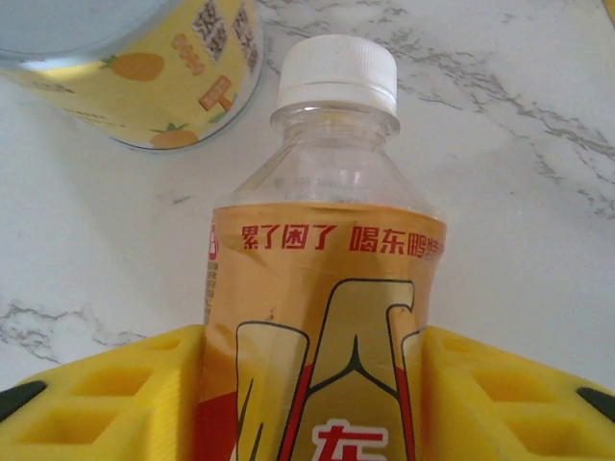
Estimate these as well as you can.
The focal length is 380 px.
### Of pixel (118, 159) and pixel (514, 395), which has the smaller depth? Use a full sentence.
Out of pixel (118, 159) and pixel (514, 395), closest to the camera is pixel (514, 395).

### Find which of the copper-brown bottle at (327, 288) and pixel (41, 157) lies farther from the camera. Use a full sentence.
In terms of distance to the camera, between the copper-brown bottle at (327, 288) and pixel (41, 157) the larger belongs to pixel (41, 157).

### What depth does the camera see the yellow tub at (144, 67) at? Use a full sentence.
Looking through the camera, the yellow tub at (144, 67) is about 3.3 inches away.

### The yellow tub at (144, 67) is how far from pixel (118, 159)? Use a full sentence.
Taking depth into account, pixel (118, 159) and the yellow tub at (144, 67) are 2.5 inches apart.

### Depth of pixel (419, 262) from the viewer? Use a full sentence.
From the viewpoint of this photo, pixel (419, 262) is 2.9 inches away.

